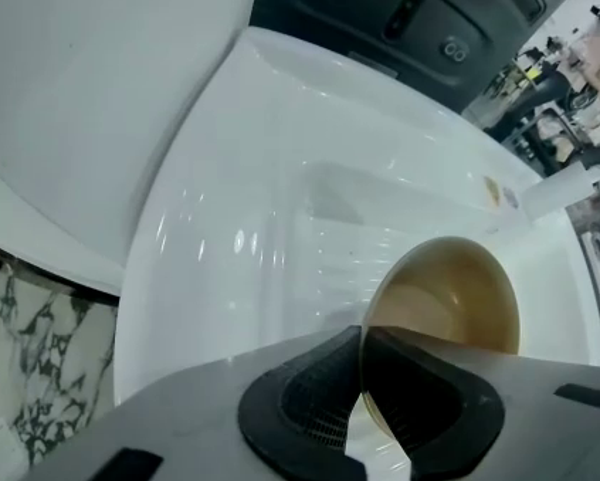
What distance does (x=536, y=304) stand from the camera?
0.957 feet

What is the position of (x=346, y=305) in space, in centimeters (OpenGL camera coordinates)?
(3.1, -4.5, -14.3)

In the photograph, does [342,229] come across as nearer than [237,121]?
No

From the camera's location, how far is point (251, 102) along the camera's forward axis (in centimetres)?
12.8

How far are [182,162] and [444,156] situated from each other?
0.230 m

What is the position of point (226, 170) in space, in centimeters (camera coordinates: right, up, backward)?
(-4.0, 3.6, -11.2)

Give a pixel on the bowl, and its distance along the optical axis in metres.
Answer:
[447,295], 0.126 metres

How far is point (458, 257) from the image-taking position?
11.4cm

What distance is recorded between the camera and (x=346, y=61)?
15.6 cm

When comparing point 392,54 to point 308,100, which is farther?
point 392,54

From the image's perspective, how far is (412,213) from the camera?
0.176 metres

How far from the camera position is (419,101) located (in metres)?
0.174

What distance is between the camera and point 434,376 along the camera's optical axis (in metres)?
0.058

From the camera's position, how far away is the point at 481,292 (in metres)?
0.114

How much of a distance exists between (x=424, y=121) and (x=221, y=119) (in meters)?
0.190

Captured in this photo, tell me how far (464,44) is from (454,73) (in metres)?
0.060

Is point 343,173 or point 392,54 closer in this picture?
point 343,173

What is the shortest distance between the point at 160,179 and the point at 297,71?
13.1 cm
